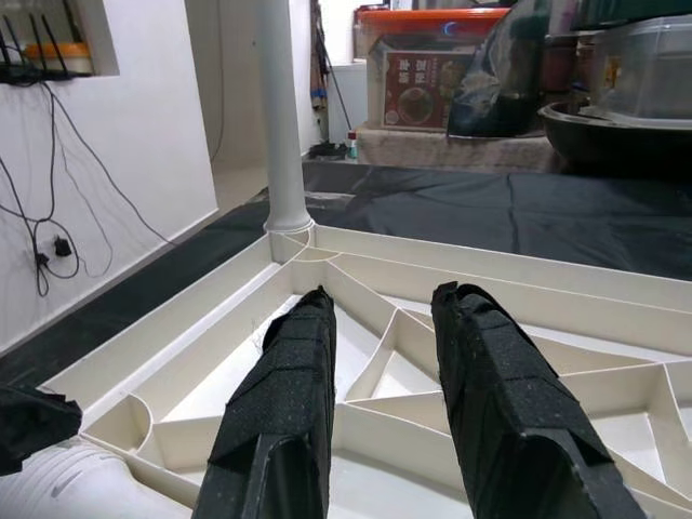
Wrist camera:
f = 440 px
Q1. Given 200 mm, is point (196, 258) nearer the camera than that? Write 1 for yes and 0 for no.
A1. 0

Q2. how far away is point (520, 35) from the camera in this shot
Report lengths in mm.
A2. ~1011 mm

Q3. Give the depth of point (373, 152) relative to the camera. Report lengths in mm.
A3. ~1152 mm

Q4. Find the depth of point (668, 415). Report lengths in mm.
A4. ~228 mm

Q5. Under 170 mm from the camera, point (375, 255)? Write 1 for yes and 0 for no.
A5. 0

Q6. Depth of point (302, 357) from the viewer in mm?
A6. ~74 mm

